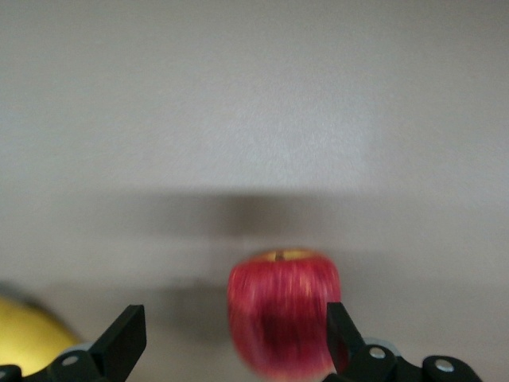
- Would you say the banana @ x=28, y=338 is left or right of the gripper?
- Hmm, left.
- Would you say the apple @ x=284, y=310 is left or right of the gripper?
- Hmm, right.
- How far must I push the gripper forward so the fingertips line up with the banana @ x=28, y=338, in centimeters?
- Close to 2.2 cm.
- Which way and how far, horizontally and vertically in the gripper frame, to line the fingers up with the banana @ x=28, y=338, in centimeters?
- The gripper should go 13.1 cm left and 2.9 cm down.
